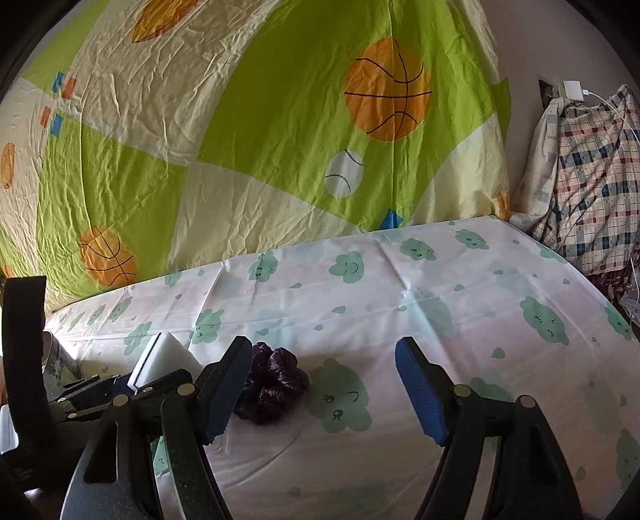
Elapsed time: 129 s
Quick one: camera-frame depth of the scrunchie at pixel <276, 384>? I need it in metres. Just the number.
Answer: 0.154
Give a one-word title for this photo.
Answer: Bedding
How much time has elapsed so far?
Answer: 129 seconds
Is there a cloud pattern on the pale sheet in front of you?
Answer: Yes, green clouds.
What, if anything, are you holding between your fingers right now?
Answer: I'm not holding anything between the fingers of the gripper on the right.
